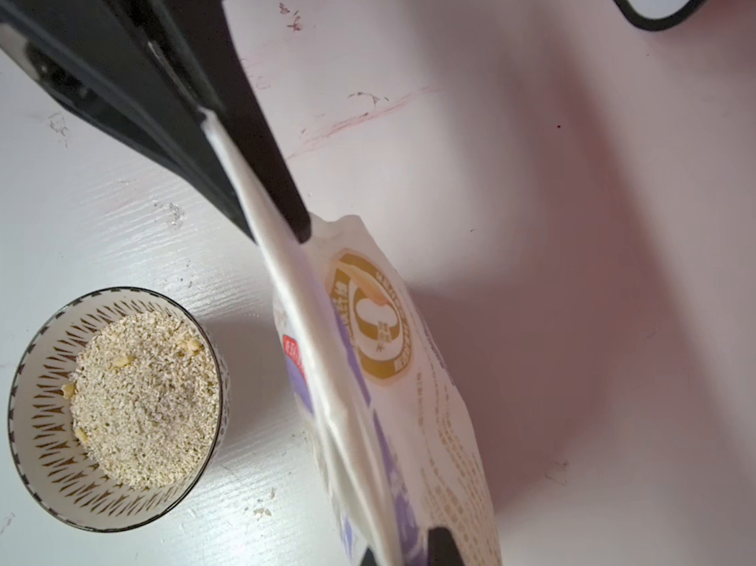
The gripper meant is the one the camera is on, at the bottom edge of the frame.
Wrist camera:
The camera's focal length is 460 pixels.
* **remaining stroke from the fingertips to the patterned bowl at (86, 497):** 10.5 cm
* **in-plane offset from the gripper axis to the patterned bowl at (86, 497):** left by 16.8 cm and down by 10.6 cm
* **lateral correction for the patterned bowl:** left by 16.8 cm
